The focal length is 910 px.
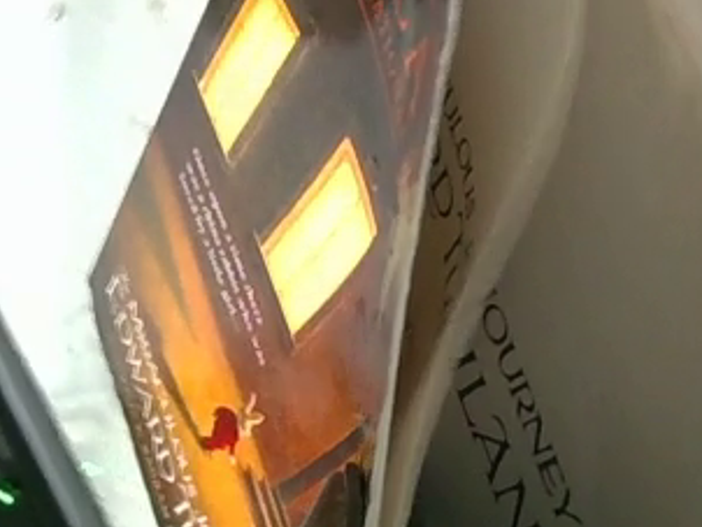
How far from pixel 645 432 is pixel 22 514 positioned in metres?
0.38

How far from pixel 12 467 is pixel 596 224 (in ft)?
1.30

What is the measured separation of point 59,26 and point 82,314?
9.9 centimetres

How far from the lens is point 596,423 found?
4.23 inches

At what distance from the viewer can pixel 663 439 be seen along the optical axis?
0.328 feet

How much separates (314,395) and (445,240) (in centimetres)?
4.9

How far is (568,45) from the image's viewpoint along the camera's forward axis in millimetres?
103

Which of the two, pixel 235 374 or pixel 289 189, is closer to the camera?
pixel 289 189

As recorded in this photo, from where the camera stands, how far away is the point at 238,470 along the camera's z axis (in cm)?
18.8

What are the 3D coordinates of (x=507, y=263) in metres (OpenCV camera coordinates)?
(0.020, 0.000, 0.115)

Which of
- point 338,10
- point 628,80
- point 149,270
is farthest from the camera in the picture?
point 149,270

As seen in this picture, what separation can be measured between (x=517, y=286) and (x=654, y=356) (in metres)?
0.02

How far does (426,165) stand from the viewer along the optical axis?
12.1 centimetres

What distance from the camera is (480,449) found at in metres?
0.12

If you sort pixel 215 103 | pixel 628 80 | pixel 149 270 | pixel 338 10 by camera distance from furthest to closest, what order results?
pixel 149 270 → pixel 215 103 → pixel 338 10 → pixel 628 80

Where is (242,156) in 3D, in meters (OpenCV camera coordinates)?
(-0.020, -0.019, 0.171)

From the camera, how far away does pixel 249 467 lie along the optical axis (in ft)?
0.60

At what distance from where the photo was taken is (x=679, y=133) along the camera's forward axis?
94 millimetres

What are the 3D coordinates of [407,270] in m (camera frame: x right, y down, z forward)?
(0.008, 0.001, 0.121)

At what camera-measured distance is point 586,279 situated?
0.11 metres

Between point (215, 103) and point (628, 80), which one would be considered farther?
point (215, 103)

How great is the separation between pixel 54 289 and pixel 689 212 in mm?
294

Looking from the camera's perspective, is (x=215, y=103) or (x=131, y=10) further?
(x=131, y=10)
